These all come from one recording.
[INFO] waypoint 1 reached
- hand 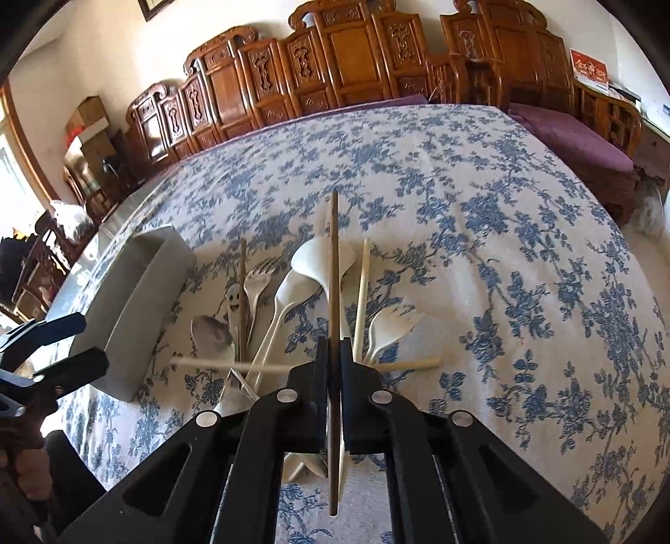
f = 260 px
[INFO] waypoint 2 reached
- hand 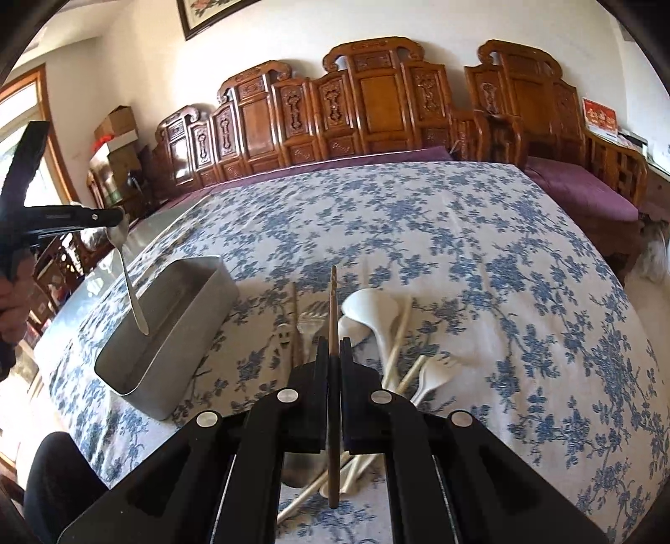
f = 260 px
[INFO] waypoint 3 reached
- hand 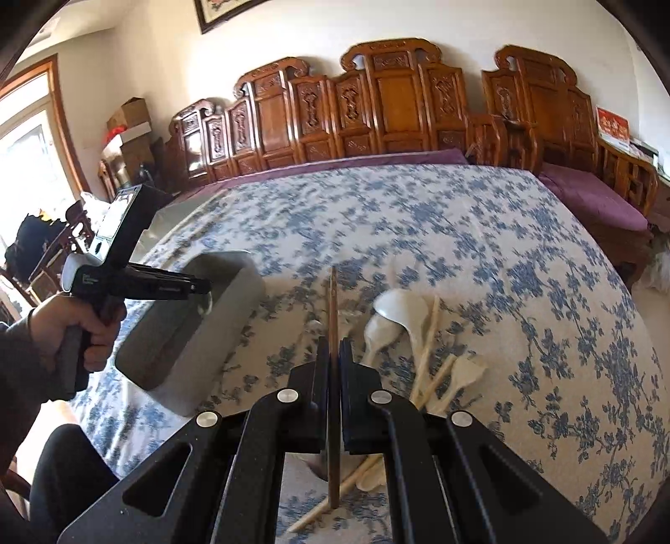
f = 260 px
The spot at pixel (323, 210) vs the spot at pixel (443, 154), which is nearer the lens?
The spot at pixel (323, 210)

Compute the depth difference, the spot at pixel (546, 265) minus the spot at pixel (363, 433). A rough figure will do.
About 191 millimeters

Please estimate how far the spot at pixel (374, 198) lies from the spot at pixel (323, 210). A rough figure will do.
About 104 millimeters

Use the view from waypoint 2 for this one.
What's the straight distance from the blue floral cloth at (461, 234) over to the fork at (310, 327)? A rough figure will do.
About 238 millimeters

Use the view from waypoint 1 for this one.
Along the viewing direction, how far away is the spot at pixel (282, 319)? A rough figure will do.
About 193 millimeters

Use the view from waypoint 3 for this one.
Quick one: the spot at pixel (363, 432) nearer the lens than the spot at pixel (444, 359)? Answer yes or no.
Yes

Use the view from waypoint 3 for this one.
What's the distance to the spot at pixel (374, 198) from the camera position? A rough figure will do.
About 485 millimeters

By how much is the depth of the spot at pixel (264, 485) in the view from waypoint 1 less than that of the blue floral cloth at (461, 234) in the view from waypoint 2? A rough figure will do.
279 millimeters

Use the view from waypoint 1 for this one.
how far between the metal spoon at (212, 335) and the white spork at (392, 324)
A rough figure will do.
About 149 millimeters

